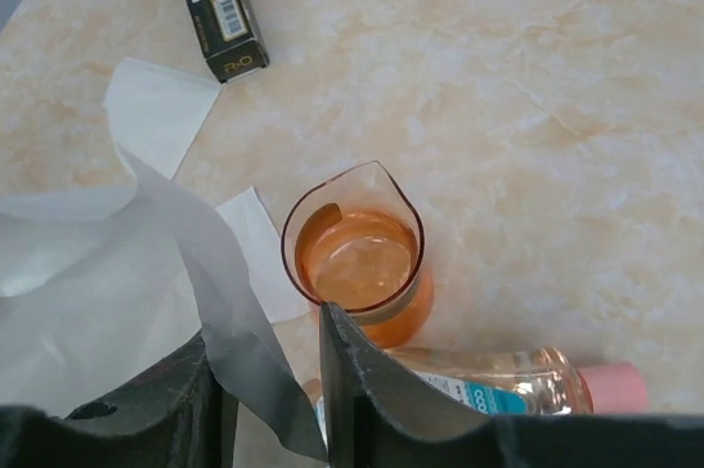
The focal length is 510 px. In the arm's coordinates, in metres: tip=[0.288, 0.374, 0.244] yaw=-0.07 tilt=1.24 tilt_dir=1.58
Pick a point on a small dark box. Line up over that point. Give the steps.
Small dark box: at (227, 32)
Spot straight below the gripper: (360, 380)
Gap right in the image ≈ -0.093 m
Gap up in the image ≈ 0.276 m
Image right, in the arm's axes = (cos(yaw), sin(yaw)) = (cos(-0.07), sin(-0.07)) = (0.998, -0.070)
Image up, in the arm's axes = (-sin(yaw), cos(yaw)) = (0.070, 0.998)
Move = gap right * image right + gap up * image up = -0.093 * (0.998, -0.070) + 0.276 * (0.070, 0.998) = (-0.073, 0.282) m
Goal = tip + move = (0.288, 0.374) + (-0.073, 0.282) = (0.215, 0.656) m
Distance to move = sqrt((-0.073)^2 + 0.282^2) = 0.291 m
Already lined up (within 0.02 m)? 0.291 >= 0.02, so no
